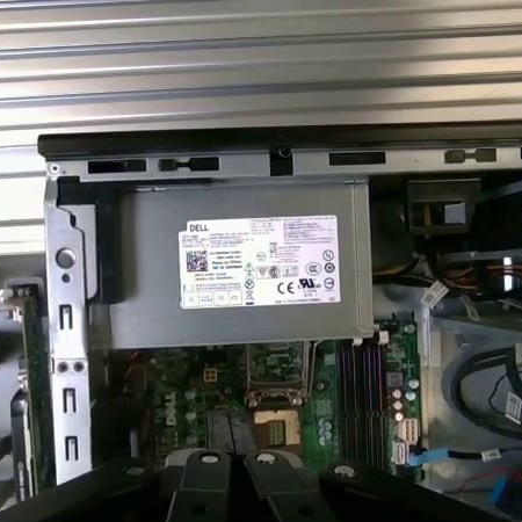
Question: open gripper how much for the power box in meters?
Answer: 0.077 metres

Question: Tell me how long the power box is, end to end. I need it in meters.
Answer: 0.121 metres

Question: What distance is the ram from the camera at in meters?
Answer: 0.365 metres

